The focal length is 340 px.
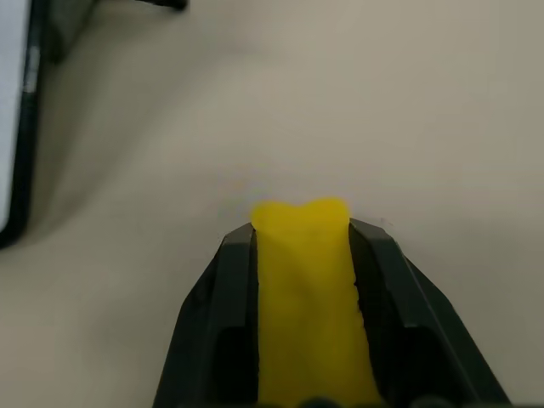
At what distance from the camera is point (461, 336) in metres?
0.061

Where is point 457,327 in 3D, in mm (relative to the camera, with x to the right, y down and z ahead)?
(36, 23, 62)

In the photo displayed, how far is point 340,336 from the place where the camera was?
3.14 inches

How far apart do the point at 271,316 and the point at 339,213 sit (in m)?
0.035

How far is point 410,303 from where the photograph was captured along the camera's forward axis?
0.210 ft

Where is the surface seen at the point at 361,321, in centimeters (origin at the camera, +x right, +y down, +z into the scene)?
(2.3, 2.9, 8.1)

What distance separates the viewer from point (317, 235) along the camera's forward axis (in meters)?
0.095

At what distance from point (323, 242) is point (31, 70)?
0.291 ft

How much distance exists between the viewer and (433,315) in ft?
0.206

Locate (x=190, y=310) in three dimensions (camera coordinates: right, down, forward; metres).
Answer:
(-0.015, 0.021, 0.066)

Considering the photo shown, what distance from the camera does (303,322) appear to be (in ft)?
0.272

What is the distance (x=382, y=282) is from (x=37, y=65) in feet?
0.326

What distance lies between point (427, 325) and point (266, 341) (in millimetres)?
37

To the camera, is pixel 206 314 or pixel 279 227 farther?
pixel 279 227

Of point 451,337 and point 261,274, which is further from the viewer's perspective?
point 261,274

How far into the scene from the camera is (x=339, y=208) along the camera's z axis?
10.1 centimetres

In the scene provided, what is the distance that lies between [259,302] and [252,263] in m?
0.013

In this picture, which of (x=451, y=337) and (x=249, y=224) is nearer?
(x=451, y=337)

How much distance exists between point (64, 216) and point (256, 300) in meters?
0.064

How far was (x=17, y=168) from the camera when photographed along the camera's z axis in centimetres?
8.3

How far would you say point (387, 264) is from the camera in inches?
2.80
